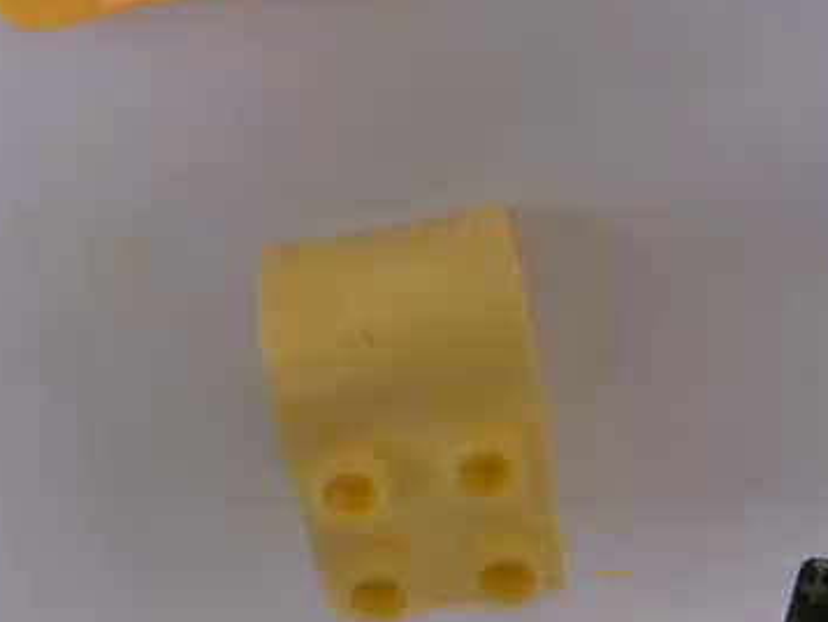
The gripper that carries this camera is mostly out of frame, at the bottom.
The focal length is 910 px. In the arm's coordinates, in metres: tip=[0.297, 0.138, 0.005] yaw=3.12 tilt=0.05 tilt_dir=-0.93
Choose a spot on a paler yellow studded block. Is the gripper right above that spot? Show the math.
Paler yellow studded block: at (395, 333)
Spot straight below the gripper: (349, 511)
Offset right in the picture ≈ 0.006 m
Offset up in the picture ≈ 0.022 m
Picture right, in the arm's axes = (cos(yaw), sin(yaw)) = (cos(3.12), sin(3.12)) = (-1.000, 0.022)
Picture up, in the arm's axes = (-sin(yaw), cos(yaw)) = (-0.022, -1.000)
Move = offset right × picture right + offset up × picture up = 0.006 × (-1.000, 0.022) + 0.022 × (-0.022, -1.000) = (-0.006, -0.022) m
New position = tip + move = (0.297, 0.138) + (-0.006, -0.022) = (0.291, 0.116) m
Length of the move = √((-0.006)² + (-0.022)²) = 0.023 m
Lined up (within 0.02 m)? 0.023 ≥ 0.02, so no
